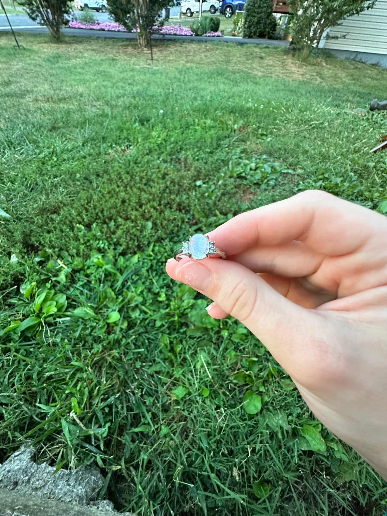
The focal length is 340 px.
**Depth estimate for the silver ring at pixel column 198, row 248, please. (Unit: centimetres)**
13.9 cm

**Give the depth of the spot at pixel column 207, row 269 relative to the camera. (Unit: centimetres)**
13.9 cm

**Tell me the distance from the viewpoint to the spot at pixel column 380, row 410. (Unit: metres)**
0.121 m

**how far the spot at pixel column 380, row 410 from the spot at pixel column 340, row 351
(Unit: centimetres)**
2.6 cm

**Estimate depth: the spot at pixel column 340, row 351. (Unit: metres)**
0.120 m

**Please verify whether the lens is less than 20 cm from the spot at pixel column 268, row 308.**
yes

